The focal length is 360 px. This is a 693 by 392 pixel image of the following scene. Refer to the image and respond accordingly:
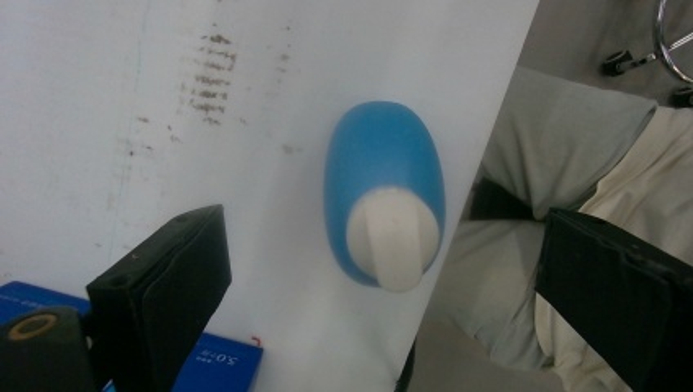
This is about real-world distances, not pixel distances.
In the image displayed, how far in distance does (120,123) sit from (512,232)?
1.533 ft

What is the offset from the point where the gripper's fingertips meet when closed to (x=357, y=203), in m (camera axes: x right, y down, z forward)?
(-0.006, -0.005, 0.019)

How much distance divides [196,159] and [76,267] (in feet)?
0.522

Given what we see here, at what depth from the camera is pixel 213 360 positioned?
31.1 centimetres

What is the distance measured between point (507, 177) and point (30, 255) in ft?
1.766

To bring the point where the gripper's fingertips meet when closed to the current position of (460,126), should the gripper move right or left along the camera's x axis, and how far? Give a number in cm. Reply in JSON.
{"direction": "right", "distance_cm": 8.6}

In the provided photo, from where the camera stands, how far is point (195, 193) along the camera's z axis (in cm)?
31.3

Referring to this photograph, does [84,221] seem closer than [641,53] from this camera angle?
Yes

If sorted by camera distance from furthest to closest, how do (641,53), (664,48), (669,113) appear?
1. (641,53)
2. (664,48)
3. (669,113)

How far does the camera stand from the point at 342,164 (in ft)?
0.485

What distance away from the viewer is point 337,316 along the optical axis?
33.7cm

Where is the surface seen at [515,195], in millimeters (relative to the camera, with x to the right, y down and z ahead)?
(238, -2, 499)

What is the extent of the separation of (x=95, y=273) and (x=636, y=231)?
1.786ft

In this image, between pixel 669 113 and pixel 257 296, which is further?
pixel 669 113

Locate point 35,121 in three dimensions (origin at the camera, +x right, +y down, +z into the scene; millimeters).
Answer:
(-268, -64, 302)

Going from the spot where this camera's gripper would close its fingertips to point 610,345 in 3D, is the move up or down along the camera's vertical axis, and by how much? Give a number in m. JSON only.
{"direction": "down", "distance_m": 0.023}

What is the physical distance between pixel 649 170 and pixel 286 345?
0.425m

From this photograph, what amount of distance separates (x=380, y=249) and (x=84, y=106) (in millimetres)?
312

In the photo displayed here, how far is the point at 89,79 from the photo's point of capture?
295mm

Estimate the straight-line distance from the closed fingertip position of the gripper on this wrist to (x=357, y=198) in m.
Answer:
0.023

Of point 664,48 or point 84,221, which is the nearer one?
point 84,221

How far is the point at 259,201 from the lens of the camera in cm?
31.5

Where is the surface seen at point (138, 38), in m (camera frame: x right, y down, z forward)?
(-0.171, -0.129, 0.288)

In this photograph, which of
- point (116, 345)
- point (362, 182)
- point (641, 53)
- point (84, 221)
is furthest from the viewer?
point (641, 53)

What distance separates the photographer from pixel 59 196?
316 millimetres

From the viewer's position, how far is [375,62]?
0.952 ft

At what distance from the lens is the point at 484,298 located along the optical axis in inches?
17.67
